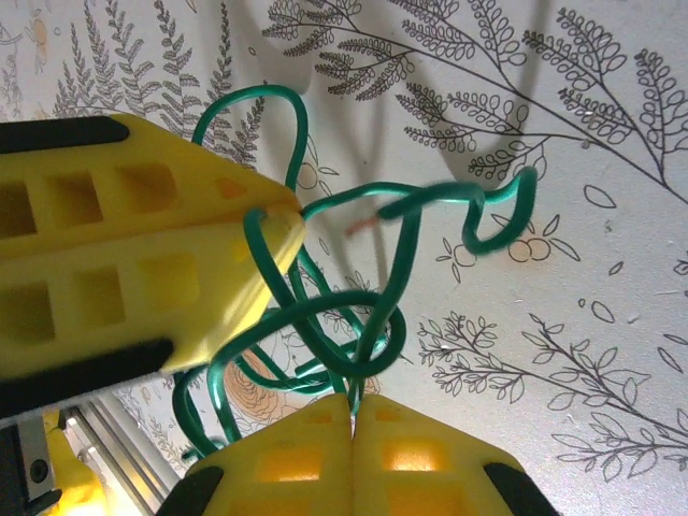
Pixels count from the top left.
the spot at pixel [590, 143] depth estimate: 7.9 centimeters
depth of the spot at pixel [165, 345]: 7.3 centimeters
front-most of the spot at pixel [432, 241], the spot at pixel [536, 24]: the spot at pixel [536, 24]
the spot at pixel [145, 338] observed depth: 7.2 centimeters
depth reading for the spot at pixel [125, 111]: 17.4 centimeters
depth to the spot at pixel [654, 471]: 8.7 centimeters
